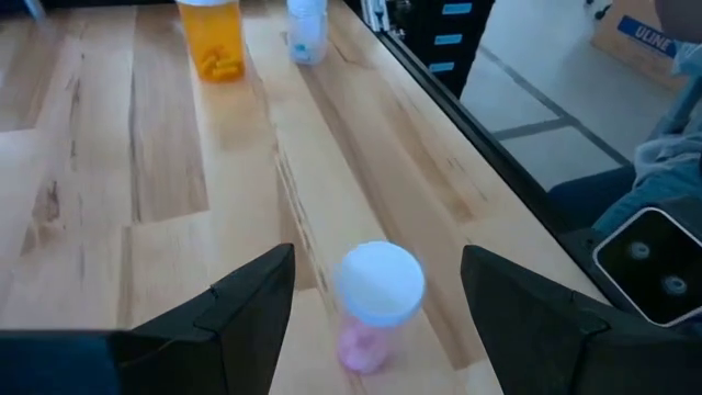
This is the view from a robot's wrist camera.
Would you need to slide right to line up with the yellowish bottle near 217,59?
nope

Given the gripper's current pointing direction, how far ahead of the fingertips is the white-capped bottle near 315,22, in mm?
226 mm

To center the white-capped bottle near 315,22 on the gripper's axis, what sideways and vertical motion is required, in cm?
left: 4.2 cm and up: 9.4 cm

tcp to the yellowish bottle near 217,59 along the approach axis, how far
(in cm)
19.5 cm

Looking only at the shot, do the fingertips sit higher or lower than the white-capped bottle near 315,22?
lower

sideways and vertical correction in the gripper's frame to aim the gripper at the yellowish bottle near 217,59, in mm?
left: 115 mm and up: 64 mm

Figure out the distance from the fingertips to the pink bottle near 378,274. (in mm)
4 mm

